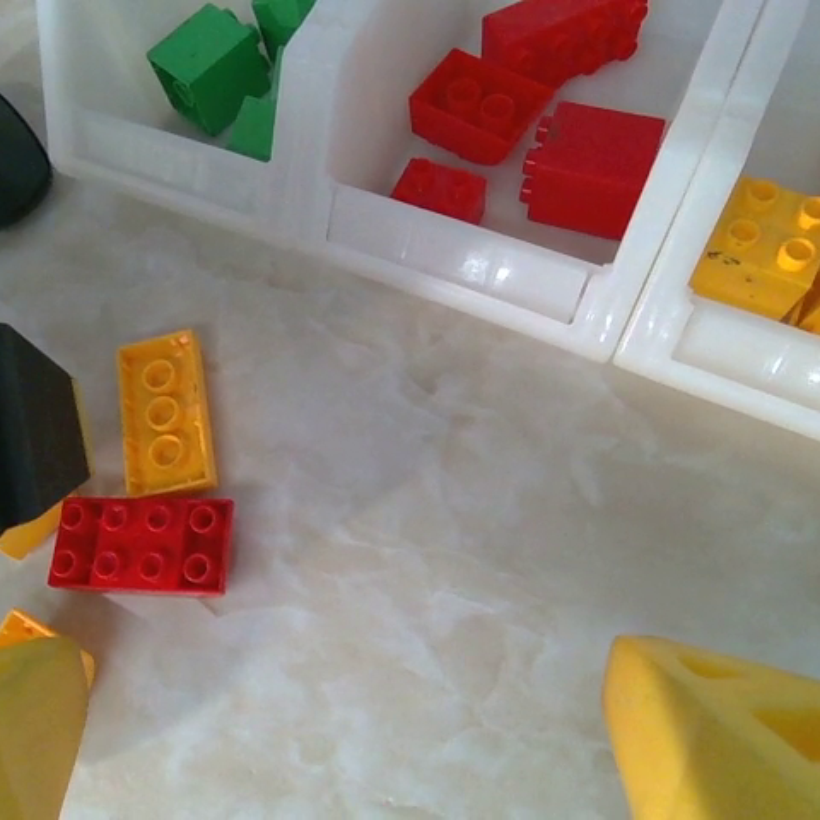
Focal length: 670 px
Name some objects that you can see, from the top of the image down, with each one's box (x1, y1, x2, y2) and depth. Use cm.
1. red toy brick: [482, 0, 647, 89], 26.1 cm
2. white plastic bin: [38, 0, 764, 360], 23.3 cm
3. green toy brick: [147, 3, 270, 137], 28.5 cm
4. red toy brick: [410, 50, 554, 166], 26.6 cm
5. green toy brick: [227, 94, 277, 162], 27.1 cm
6. red toy brick: [519, 102, 665, 239], 23.4 cm
7. red toy brick: [391, 159, 487, 224], 25.7 cm
8. yellow toy brick: [118, 330, 217, 497], 25.3 cm
9. red toy brick: [48, 495, 234, 596], 22.8 cm

